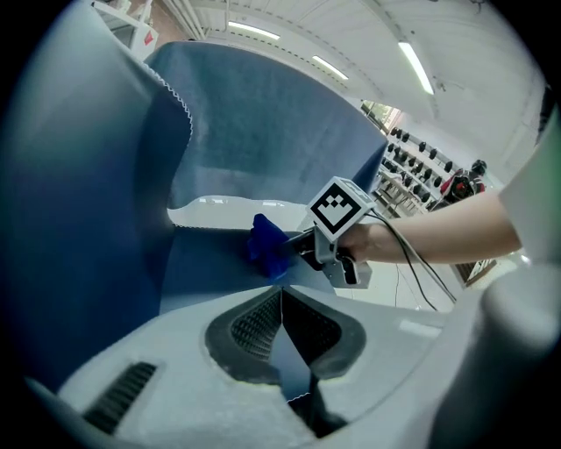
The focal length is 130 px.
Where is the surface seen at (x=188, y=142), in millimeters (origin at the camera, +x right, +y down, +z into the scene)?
(-167, -144, 189)

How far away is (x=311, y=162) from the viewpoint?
13.12 inches

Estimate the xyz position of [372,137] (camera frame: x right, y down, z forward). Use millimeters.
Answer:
(263, -245, 297)

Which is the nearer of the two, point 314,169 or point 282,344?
point 282,344

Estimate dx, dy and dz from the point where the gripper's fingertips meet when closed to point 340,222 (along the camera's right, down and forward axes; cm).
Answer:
(6.9, -5.3, 5.3)

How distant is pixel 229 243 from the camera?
30.0cm

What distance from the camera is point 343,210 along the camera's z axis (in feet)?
0.53

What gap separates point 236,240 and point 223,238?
32 millimetres

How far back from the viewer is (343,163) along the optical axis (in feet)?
1.18

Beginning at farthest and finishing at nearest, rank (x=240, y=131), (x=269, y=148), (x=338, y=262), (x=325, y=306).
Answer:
(x=269, y=148) > (x=240, y=131) > (x=338, y=262) > (x=325, y=306)

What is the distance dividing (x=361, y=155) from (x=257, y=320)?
46.7 cm

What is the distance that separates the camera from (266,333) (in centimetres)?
8.2

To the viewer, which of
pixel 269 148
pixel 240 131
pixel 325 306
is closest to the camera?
pixel 325 306

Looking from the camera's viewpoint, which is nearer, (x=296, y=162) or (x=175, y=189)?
(x=175, y=189)

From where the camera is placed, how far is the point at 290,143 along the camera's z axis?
27.5 cm

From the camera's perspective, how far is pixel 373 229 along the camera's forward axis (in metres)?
0.17

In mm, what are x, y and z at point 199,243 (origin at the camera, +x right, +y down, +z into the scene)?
(-183, 47, 269)

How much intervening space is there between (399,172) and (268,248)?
3.79m

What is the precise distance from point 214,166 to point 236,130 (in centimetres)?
9.3

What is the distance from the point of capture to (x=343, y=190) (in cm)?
16.3

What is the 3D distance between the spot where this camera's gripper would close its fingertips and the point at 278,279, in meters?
0.19

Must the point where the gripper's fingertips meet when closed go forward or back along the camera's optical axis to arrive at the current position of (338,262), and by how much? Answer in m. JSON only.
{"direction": "forward", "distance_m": 0.079}

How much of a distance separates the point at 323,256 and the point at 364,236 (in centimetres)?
6.9

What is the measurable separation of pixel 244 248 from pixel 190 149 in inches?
9.60

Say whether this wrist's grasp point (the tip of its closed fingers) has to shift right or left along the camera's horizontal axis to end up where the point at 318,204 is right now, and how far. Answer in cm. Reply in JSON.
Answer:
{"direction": "right", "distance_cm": 4.5}

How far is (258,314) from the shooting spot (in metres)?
0.07

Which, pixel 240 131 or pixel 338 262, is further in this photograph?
pixel 240 131
